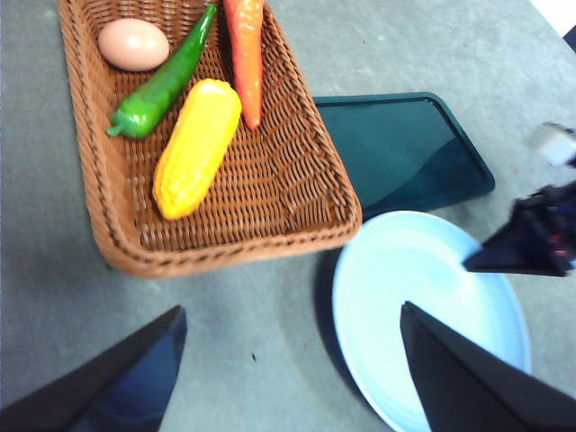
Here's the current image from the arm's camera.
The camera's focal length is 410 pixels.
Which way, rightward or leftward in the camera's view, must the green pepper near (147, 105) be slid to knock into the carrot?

Rightward.

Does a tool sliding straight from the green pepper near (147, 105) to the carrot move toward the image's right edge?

Yes.

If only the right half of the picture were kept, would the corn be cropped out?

Yes.

